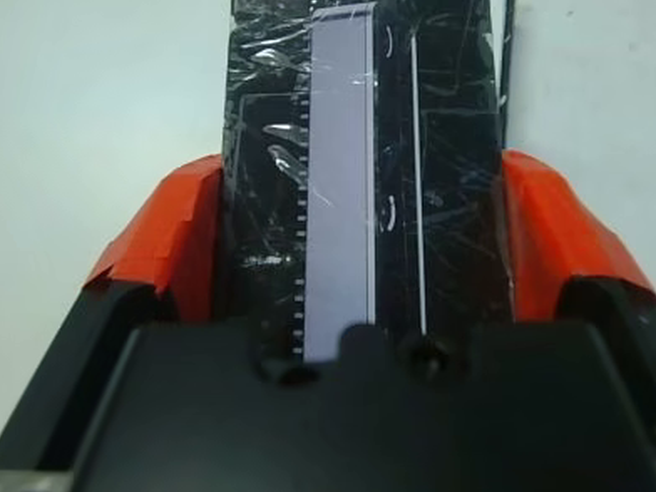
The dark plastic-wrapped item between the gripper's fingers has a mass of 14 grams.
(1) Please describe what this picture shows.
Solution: A gripper with red-orange coverings on its two black fingers is positioned around a dark, plastic-wrapped item bearing a pale lengthwise strip, against a whitish surface.
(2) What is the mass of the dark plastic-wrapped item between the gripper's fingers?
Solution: The mass of the dark plastic-wrapped item is 14 grams.
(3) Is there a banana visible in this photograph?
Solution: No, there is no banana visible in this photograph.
(4) The spot near x=363, y=128 and pixel x=494, y=303: distance? A rough figure will do. Spell it out.
Solution: five centimetres
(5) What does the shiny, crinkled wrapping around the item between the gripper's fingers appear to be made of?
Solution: Clear plastic film
